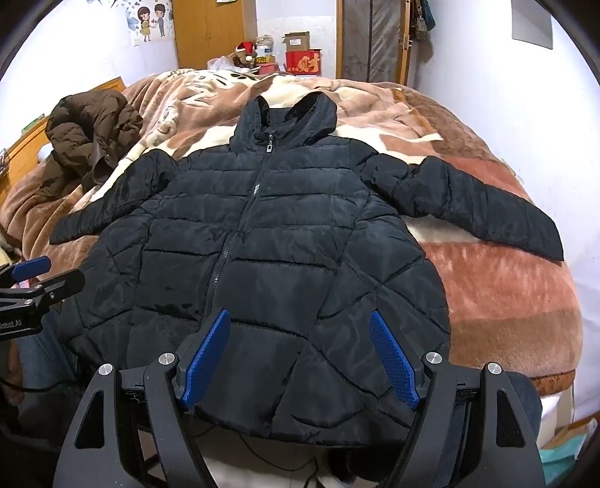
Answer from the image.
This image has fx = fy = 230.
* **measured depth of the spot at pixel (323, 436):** 143mm.
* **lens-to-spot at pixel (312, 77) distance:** 2130mm.
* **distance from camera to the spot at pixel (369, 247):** 270mm.
